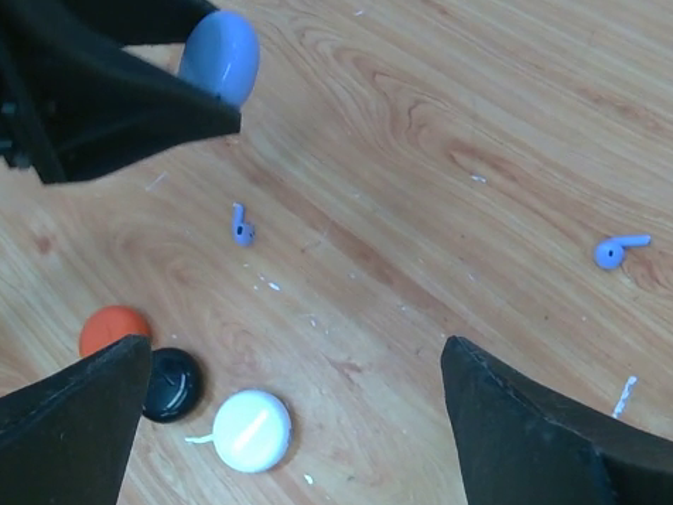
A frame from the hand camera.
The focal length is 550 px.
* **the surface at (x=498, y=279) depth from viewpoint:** 34.1 centimeters.
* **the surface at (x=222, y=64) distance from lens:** 23.6 centimeters.
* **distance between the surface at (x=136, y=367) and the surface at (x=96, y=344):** 25.5 centimeters.
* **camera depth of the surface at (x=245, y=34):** 24.0 centimeters.
